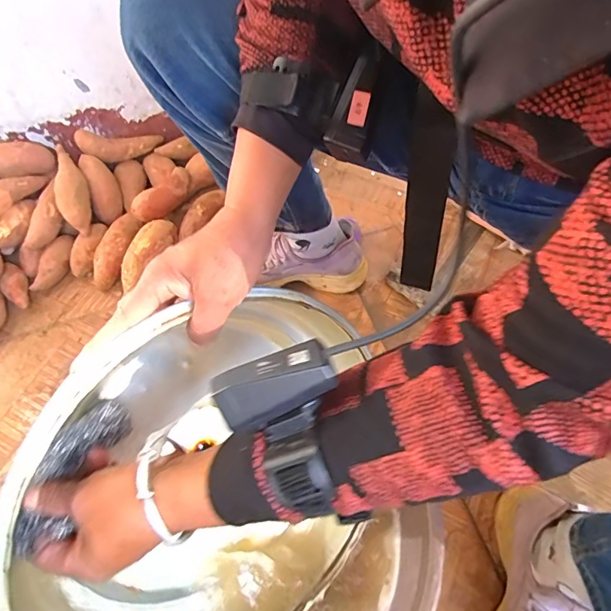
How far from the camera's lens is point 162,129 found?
0.813 meters

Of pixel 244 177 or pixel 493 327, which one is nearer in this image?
pixel 493 327

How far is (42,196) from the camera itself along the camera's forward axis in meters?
0.717

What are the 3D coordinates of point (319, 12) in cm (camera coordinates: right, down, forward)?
(0.9, -20.3, 30.1)

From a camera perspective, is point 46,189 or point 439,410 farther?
point 46,189

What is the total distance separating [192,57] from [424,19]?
222 millimetres

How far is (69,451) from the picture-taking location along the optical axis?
32.6 centimetres

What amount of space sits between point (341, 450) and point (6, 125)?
779 millimetres

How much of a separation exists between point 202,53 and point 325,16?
0.110 metres

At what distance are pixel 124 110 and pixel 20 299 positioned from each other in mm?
367

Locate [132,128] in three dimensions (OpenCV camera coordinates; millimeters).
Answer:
(-318, -325, 788)

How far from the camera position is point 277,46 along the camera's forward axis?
0.303m

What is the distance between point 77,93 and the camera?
0.710 m

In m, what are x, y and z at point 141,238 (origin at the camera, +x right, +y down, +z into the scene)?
(-0.267, -0.109, 0.708)

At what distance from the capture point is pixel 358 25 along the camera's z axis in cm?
31.5

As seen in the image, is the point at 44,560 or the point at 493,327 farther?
the point at 44,560

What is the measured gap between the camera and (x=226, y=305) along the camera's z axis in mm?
305

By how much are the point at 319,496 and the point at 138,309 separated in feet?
0.557

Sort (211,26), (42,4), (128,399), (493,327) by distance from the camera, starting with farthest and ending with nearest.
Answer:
(42,4), (128,399), (211,26), (493,327)

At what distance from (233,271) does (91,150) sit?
607mm

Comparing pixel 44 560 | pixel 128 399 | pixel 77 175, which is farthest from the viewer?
pixel 77 175

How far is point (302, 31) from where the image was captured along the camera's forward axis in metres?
0.300

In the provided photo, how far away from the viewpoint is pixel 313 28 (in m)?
0.302
